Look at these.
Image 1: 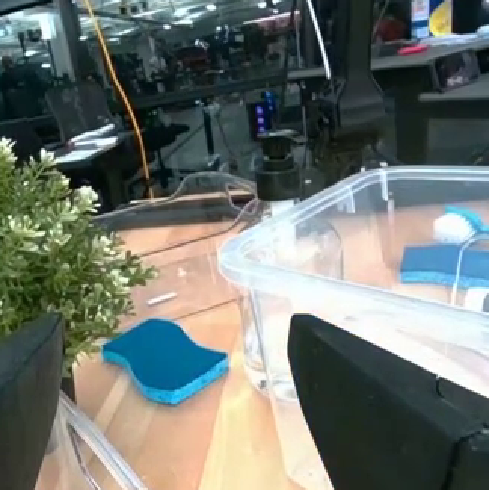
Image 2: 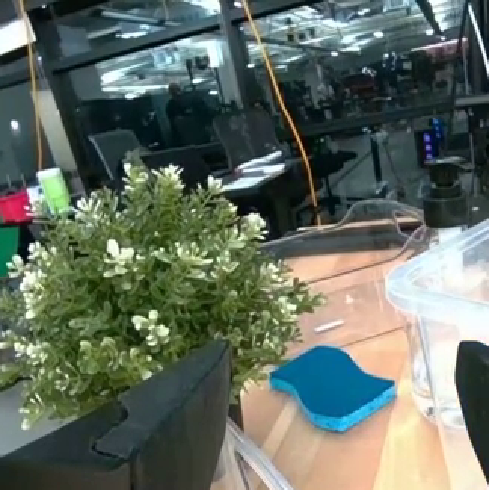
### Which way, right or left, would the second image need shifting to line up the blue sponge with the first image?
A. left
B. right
A

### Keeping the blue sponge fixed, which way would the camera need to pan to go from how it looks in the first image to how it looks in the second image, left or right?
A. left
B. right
A

